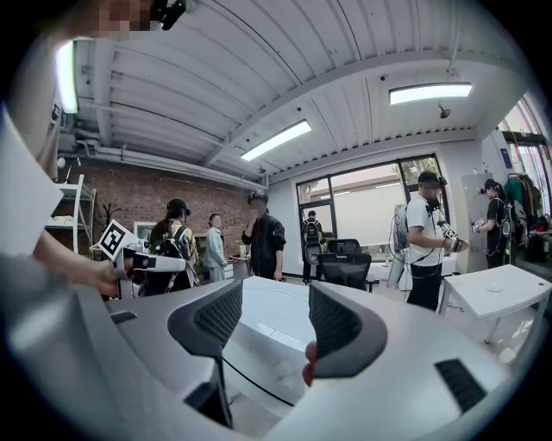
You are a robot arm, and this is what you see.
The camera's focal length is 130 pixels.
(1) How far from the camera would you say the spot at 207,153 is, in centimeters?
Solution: approx. 239.5 centimeters
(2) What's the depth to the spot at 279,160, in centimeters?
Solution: approx. 301.7 centimeters
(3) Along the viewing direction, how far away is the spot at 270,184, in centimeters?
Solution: approx. 402.1 centimeters
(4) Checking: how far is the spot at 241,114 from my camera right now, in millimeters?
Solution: approx. 1559 millimeters
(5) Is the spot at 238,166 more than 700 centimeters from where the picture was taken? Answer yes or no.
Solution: no
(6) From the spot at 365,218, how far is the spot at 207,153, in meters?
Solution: approx. 3.773 meters
